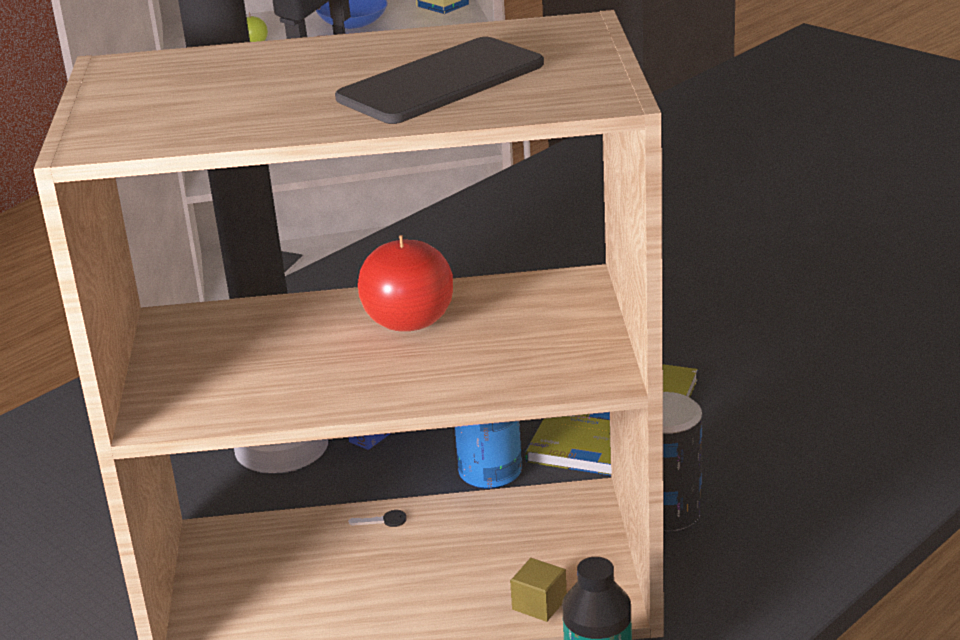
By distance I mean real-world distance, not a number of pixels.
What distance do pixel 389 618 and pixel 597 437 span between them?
33.2 cm

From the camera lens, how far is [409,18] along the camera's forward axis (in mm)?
3138

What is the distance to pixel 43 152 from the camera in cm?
115.5

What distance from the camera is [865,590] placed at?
143.5cm

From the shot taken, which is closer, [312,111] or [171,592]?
[312,111]

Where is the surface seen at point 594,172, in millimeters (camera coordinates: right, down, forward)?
(160, -206, 2226)

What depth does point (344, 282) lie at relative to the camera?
6.542 feet

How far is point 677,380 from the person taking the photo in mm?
1726

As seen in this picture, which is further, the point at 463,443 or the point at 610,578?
the point at 463,443

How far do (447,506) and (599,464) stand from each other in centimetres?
16.4

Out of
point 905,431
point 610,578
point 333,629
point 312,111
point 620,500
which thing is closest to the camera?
point 312,111

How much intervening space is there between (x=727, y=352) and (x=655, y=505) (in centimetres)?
50.4

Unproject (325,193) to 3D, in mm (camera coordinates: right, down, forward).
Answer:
(-335, -274, 3448)

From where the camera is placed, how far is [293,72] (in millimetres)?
1264

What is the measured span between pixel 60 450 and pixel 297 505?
0.293m

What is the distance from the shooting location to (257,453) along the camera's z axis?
1.632 m

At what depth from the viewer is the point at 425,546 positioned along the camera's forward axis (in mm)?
1509
